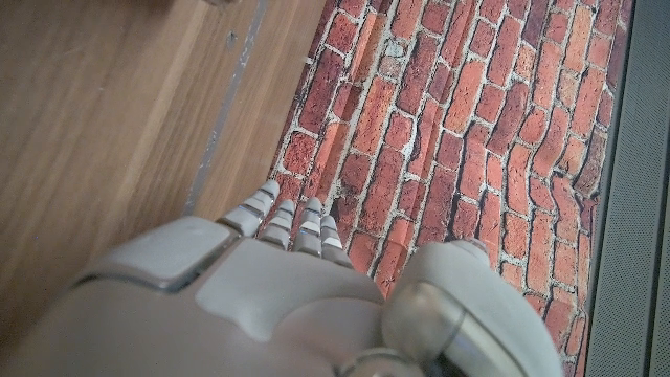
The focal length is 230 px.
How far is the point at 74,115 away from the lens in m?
0.11

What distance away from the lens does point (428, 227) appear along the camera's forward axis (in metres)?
0.54

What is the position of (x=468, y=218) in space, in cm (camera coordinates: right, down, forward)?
(30.5, 4.7, 54.9)

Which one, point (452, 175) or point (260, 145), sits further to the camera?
point (452, 175)

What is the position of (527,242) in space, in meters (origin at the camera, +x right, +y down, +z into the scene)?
(0.454, 0.102, 0.563)

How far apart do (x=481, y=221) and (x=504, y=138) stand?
22.6 cm

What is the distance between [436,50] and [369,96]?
0.21 metres

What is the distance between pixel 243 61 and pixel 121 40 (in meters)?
0.14

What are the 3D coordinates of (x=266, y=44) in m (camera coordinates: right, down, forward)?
(-0.092, -0.177, 0.293)

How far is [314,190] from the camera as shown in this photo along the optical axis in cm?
52.9

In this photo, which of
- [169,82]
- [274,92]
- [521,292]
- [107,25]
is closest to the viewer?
[107,25]

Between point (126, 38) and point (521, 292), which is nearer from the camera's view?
point (126, 38)

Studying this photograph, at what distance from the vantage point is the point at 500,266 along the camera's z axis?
539 millimetres

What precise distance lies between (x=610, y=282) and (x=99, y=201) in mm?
1720

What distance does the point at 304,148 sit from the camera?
1.723ft

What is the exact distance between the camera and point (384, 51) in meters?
0.57

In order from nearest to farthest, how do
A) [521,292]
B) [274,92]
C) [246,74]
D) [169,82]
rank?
[169,82] < [246,74] < [274,92] < [521,292]

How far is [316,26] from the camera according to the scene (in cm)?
54.2

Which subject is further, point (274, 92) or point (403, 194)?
point (403, 194)

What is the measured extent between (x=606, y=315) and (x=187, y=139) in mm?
1686

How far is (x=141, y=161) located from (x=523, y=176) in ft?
2.54

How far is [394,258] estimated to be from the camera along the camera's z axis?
0.54 metres

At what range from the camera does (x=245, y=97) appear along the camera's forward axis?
27.6 cm
